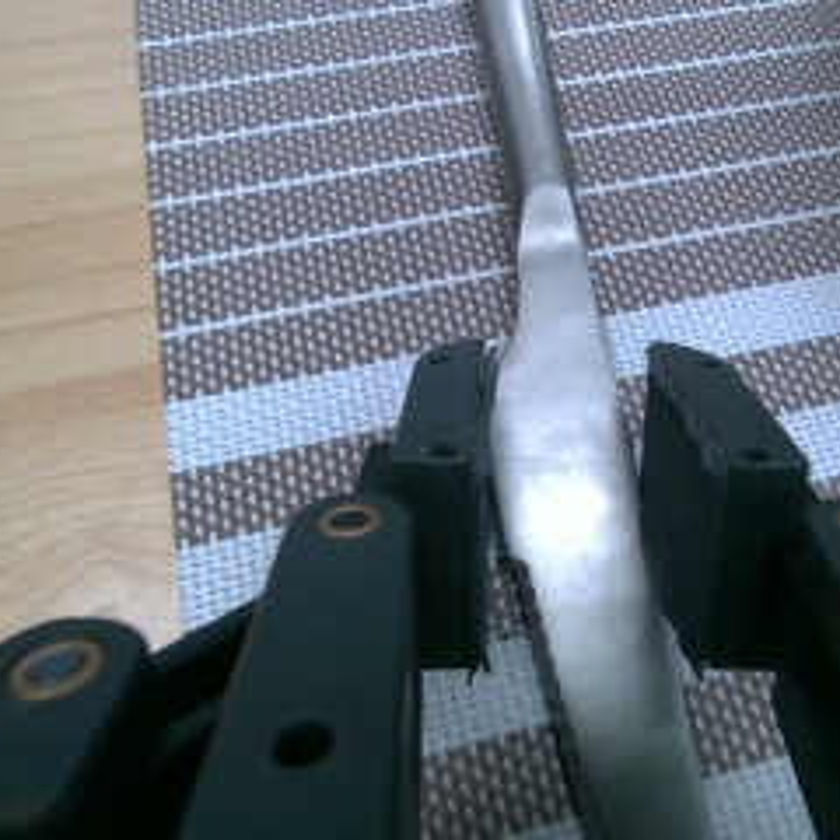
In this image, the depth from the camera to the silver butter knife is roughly 106 mm.
